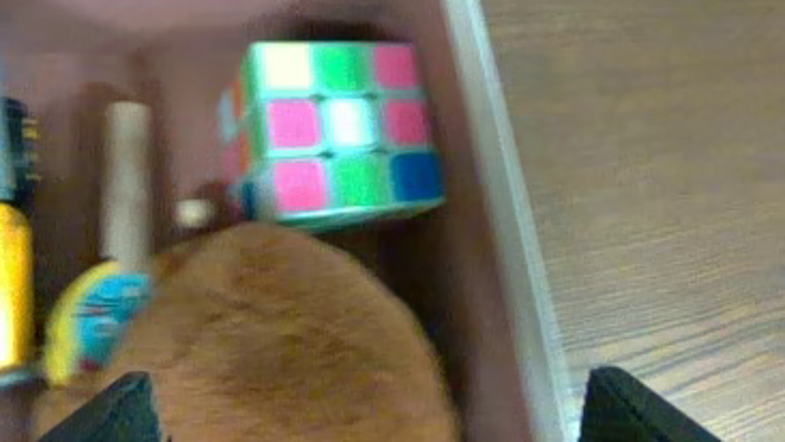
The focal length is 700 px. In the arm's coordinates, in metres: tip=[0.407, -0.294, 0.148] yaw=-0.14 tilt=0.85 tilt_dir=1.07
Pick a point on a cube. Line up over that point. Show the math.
Cube: at (327, 134)
Where the gripper would land: (254, 401)
Error right in the picture ~ 0.023 m
Error up in the picture ~ 0.078 m
Picture right, in the arm's axes = (cos(yaw), sin(yaw)) = (cos(-0.14), sin(-0.14)) = (0.990, -0.140)
Picture up, in the arm's axes = (-sin(yaw), cos(yaw)) = (0.140, 0.990)
Move = error right * picture right + error up * picture up = 0.023 * (0.990, -0.140) + 0.078 * (0.140, 0.990) = (0.034, 0.074) m
New position = tip + move = (0.407, -0.294) + (0.034, 0.074) = (0.441, -0.220) m
Distance to move = sqrt(0.034**2 + 0.074**2) = 0.081 m
Lined up to begin with (within 0.02 m)? 0.081 >= 0.02, so no
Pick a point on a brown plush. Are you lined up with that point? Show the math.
Brown plush: at (284, 352)
Where the gripper would land: (254, 401)
Error right in the picture ~ 0.006 m
Error up in the picture ~ 0.011 m
Picture right, in the arm's axes = (cos(yaw), sin(yaw)) = (cos(-0.14), sin(-0.14)) = (0.990, -0.140)
Picture up, in the arm's axes = (-sin(yaw), cos(yaw)) = (0.140, 0.990)
Move = error right * picture right + error up * picture up = 0.006 * (0.990, -0.140) + 0.011 * (0.140, 0.990) = (0.007, 0.010) m
New position = tip + move = (0.407, -0.294) + (0.007, 0.010) = (0.414, -0.284) m
Distance to move = sqrt(0.007**2 + 0.010**2) = 0.012 m
Lined up (within 0.02 m)? 0.012 < 0.02, so yes
